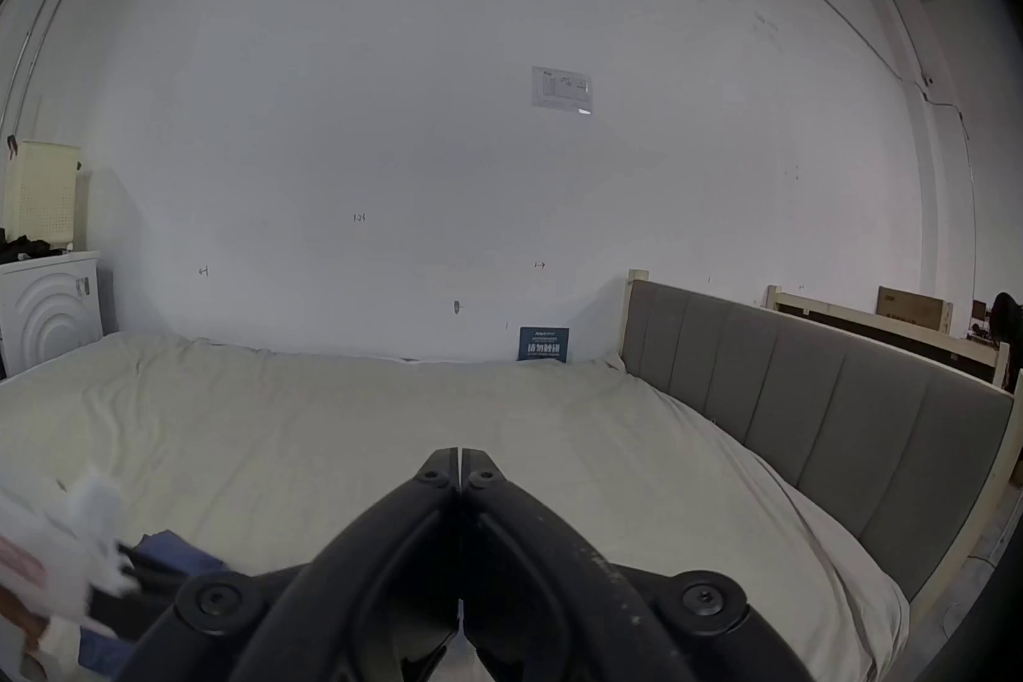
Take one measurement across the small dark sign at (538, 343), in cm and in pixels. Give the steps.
Real span ≈ 17.2 cm
Edges: (519, 343), (567, 345)
Apparent span = √((567 − 519)² + (345 − 343)²) = 48 px
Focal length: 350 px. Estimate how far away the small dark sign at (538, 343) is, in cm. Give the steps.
Distance from the camera = focal length × real span ÷ apparent span = 350 × 17.2 ÷ 48 = 125.4 cm
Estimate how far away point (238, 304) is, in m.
1.108
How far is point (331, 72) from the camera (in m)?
1.003
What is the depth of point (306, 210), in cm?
107.8
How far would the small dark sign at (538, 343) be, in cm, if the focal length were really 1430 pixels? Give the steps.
Distance from the camera = focal length × real span ÷ apparent span = 1430 × 17.2 ÷ 48 = 512.4 cm
